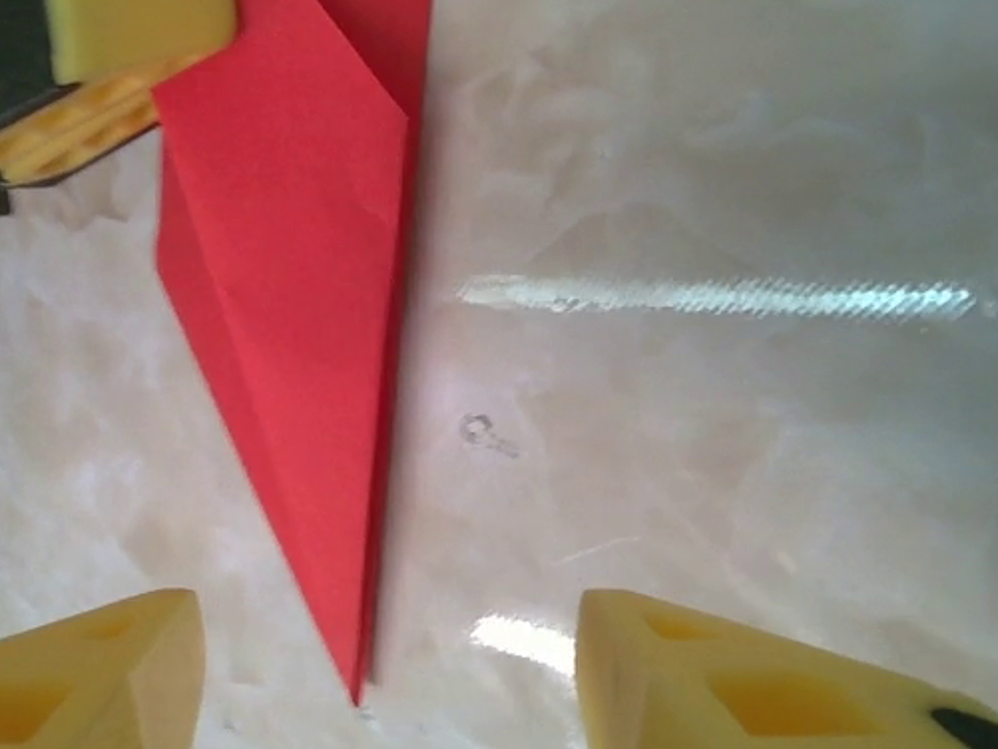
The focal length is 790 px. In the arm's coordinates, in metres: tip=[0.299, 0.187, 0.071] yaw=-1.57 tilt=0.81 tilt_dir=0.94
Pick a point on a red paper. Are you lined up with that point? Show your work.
Red paper: pixel (291, 132)
Where the gripper would land if lowered straight down: (612, 523)
Error right in the picture ≈ -0.061 m
Error up in the picture ≈ 0.076 m
Picture right, in the arm's axes = (cos(yaw), sin(yaw)) = (cos(-1.57), sin(-1.57)) = (0.001, -1.000)
Picture up, in the arm's axes = (-sin(yaw), cos(yaw)) = (1.000, 0.001)
Move = error right × picture right + error up × picture up = -0.061 × (0.001, -1.000) + 0.076 × (1.000, 0.001) = (0.076, 0.061) m
Goal = tip + move = (0.299, 0.187) + (0.076, 0.061) = (0.375, 0.248) m
Distance to move = √(0.076² + 0.061²) = 0.097 m
Lined up (within 0.02 m)? 0.097 ≥ 0.02, so no
